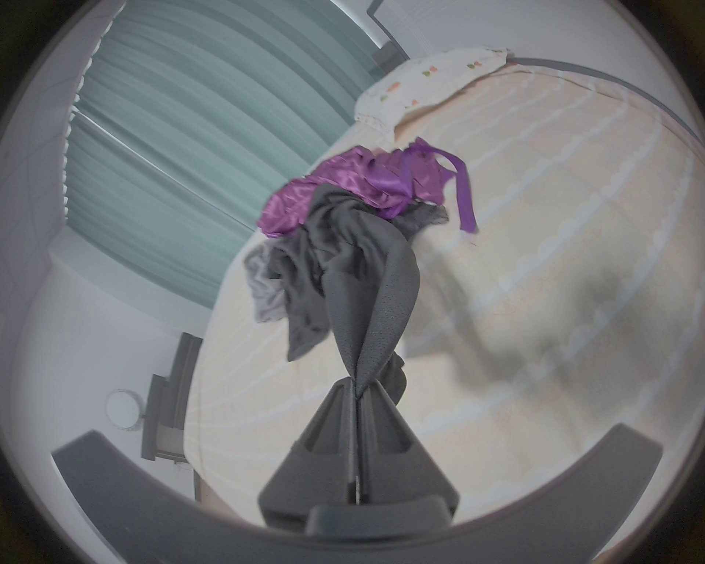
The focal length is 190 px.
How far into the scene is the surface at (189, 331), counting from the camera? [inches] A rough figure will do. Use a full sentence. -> The distance from the camera to the surface at (189, 331) is 79 inches.
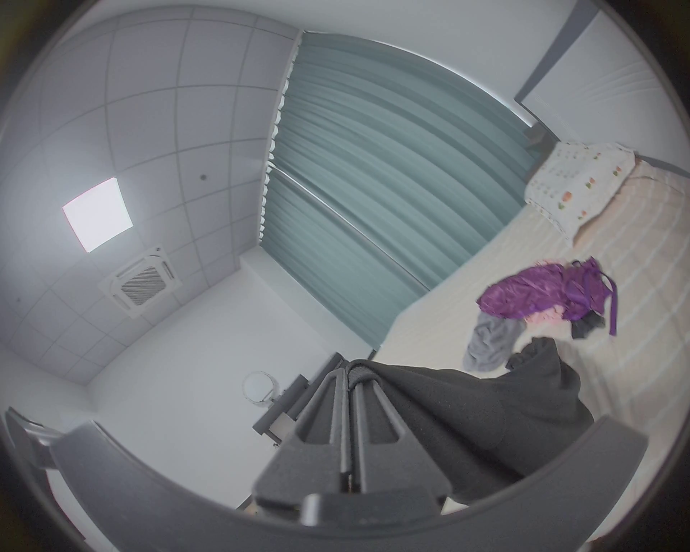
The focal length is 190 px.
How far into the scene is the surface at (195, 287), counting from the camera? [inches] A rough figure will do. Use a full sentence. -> The distance from the camera to the surface at (195, 287) is 101 inches.
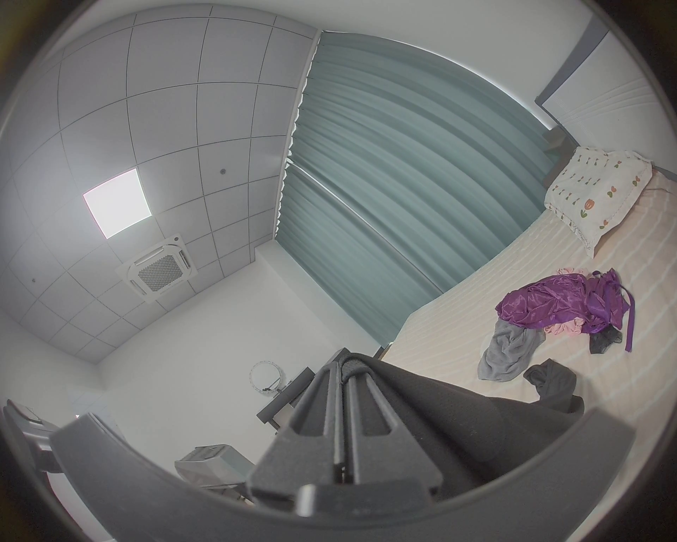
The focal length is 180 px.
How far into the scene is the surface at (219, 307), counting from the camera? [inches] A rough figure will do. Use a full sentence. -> The distance from the camera to the surface at (219, 307) is 110 inches.
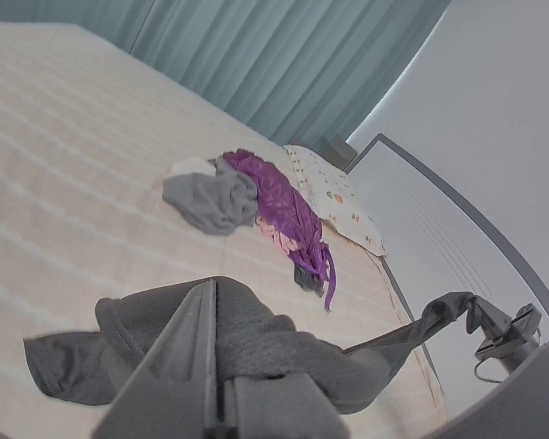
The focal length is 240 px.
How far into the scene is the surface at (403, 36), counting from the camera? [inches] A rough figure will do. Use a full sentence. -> The distance from the camera to the surface at (403, 36) is 52 inches.
